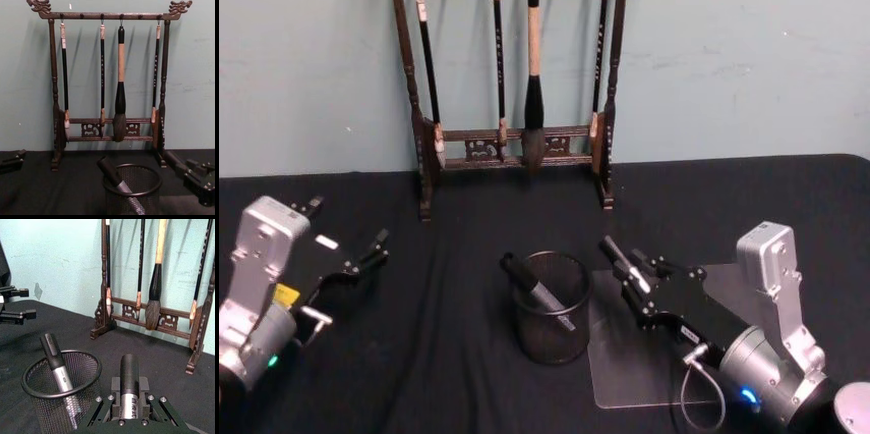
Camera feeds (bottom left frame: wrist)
[request] From this vantage point, how far off is the spot at pixel x=188, y=234 in centimetres?
[reply] 34.9 cm.
[request] Tell me the distance from the camera to the spot at pixel x=16, y=428. In centimetres, please.
[reply] 24.9 cm.
[request] am i right that the marker at pixel x=129, y=386 is further from camera than the spot at pixel x=136, y=249
[reply] No.
[request] Which is nearer to the camera, would you say: the spot at pixel x=73, y=241 or the spot at pixel x=197, y=390?
[reply] The spot at pixel x=197, y=390.
[request] Compute the depth of the spot at pixel x=142, y=225 in camera coordinates. In centimetres, please.
[reply] 33.4 cm.
[request] Is the gap between the camera and the spot at pixel x=8, y=299 smaller than 200 cm?
[reply] Yes.
